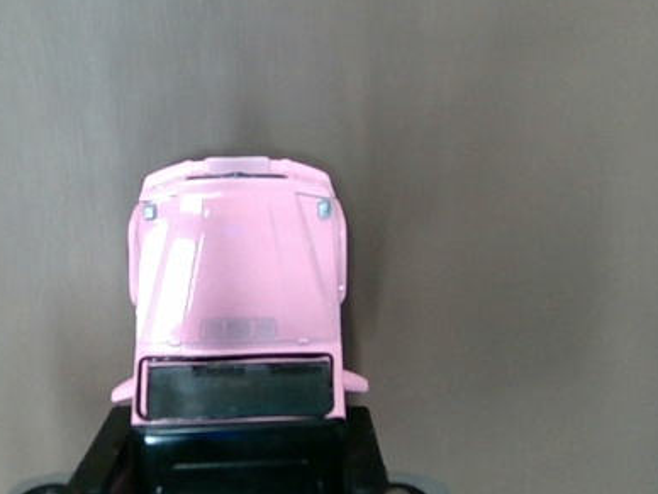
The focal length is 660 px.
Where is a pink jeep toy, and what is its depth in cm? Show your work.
Location: (234, 238)
Edge pixels: (231, 157), (240, 419)
Size in pixels = √((240 − 231)² + (419 − 157)²) = 262 px
Physical size ≈ 5.8 cm
Depth = focal length × physical size / size in pixels = 660 × 5.8 / 262 = 14.6 cm
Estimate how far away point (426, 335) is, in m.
0.18
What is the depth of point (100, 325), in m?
0.18
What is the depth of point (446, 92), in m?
0.17
